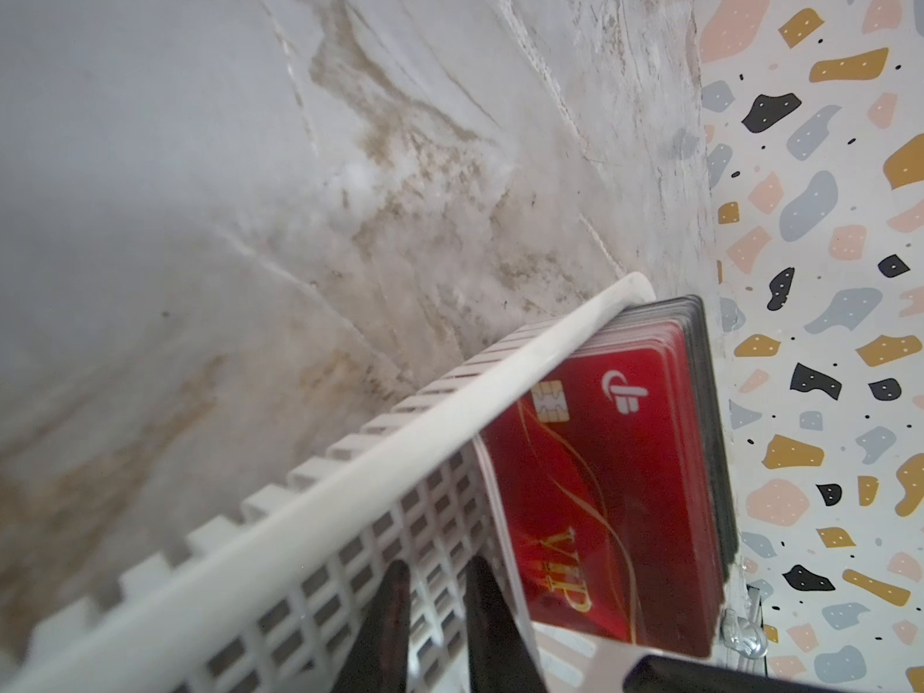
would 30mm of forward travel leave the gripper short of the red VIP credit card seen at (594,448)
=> No.
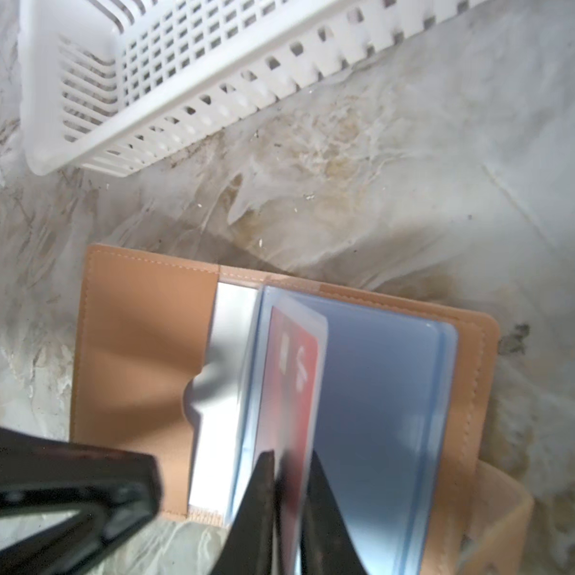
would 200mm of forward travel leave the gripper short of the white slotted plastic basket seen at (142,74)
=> No.
